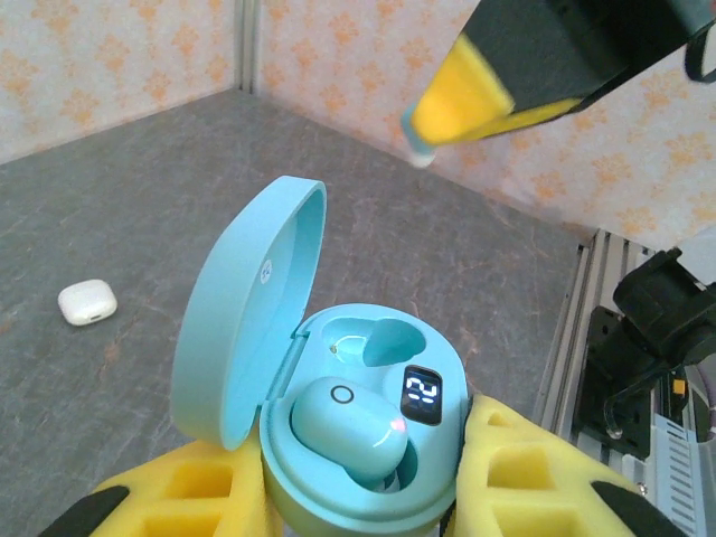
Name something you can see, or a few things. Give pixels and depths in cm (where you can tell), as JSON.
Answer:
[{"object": "small lit display", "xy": [420, 391], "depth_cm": 9.0}, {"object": "teal charging case", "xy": [248, 324]}]

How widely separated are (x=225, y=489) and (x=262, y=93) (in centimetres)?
95.6

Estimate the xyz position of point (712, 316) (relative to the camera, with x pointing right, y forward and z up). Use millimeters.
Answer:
(305, 370, -40)

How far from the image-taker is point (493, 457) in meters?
0.07

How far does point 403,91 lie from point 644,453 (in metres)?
0.63

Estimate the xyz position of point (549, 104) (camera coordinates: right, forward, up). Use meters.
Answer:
(0.074, 0.164, 0.062)

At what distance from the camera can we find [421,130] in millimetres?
181

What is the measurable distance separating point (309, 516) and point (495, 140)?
75.5cm

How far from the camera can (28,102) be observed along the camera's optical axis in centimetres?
57.8

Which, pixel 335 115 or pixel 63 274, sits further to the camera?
pixel 335 115

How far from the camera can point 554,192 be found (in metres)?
0.73

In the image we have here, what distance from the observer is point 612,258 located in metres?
0.66

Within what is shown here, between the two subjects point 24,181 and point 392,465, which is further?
point 24,181

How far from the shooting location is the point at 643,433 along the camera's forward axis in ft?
1.40

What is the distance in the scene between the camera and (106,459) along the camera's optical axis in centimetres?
32.9

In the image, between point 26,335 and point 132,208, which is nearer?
point 26,335

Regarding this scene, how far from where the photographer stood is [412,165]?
76.8 cm

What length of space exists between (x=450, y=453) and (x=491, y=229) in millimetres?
622
